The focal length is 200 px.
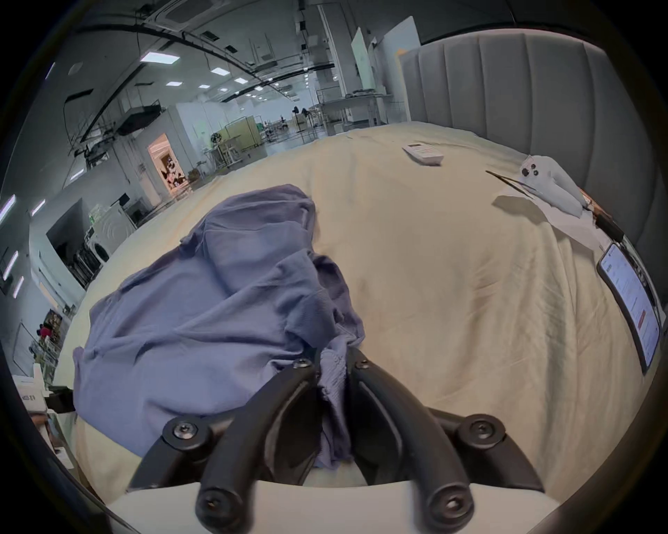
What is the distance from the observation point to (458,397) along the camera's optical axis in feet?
0.26

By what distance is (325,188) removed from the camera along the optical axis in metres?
0.29

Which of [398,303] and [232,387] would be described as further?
[398,303]

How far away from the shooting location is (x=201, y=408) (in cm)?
8.4

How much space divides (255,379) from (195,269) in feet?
0.58

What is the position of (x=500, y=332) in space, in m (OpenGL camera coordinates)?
(0.106, -0.042, -0.092)

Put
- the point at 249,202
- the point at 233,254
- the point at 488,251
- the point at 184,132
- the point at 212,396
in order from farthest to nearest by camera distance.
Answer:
the point at 184,132
the point at 249,202
the point at 233,254
the point at 488,251
the point at 212,396

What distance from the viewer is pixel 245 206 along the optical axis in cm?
21.2

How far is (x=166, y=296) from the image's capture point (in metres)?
0.19

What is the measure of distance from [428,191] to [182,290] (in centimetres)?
32.7

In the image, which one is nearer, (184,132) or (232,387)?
(232,387)

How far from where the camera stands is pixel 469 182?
22.4 centimetres

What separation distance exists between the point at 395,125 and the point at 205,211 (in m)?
0.78

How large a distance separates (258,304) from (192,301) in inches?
4.00

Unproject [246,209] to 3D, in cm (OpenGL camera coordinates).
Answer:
(-10.4, 6.8, -21.2)

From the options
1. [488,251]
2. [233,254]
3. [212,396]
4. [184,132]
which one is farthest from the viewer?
[184,132]

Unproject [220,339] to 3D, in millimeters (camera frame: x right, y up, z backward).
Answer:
(-84, -53, -123)

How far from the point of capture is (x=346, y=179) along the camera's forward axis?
304 mm

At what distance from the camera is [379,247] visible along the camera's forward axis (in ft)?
0.57

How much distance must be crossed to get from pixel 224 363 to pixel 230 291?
7.1cm

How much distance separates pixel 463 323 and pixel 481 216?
5.37 inches

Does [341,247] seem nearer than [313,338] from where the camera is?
No

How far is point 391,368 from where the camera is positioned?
10.1 centimetres
